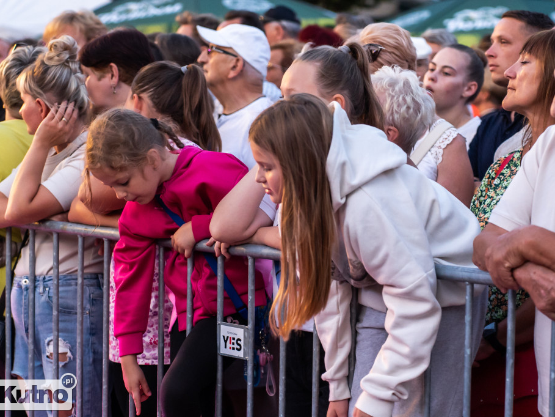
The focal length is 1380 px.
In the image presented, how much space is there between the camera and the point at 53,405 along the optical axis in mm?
7124

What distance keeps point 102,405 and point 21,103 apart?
2.04m

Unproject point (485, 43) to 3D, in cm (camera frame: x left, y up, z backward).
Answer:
(-211, 168, -1397)

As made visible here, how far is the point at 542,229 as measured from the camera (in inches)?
156

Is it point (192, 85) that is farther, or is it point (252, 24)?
point (252, 24)

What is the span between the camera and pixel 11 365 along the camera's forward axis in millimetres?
7610

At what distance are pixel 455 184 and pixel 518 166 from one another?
44.8 inches

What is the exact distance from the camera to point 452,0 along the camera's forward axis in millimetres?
20516

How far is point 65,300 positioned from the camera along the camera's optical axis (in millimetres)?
7186

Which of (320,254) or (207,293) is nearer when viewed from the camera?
(320,254)

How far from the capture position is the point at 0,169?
7.72m

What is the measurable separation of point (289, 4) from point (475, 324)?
1857 cm

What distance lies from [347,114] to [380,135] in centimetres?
104

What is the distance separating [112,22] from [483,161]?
505 inches

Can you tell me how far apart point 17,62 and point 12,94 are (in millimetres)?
224

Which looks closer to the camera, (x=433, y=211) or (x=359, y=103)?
(x=433, y=211)

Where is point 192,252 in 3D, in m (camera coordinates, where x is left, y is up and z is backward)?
(0.37, -0.19, -6.06)

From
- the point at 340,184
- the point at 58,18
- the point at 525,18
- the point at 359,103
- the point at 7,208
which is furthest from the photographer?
the point at 58,18

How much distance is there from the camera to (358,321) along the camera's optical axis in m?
5.00

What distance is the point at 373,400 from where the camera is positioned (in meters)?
4.42

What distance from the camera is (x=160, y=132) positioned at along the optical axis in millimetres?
6214

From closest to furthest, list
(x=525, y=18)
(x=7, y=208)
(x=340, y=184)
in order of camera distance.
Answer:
(x=340, y=184)
(x=7, y=208)
(x=525, y=18)

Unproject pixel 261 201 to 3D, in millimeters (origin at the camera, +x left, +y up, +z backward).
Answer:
(66, 29, -5766)
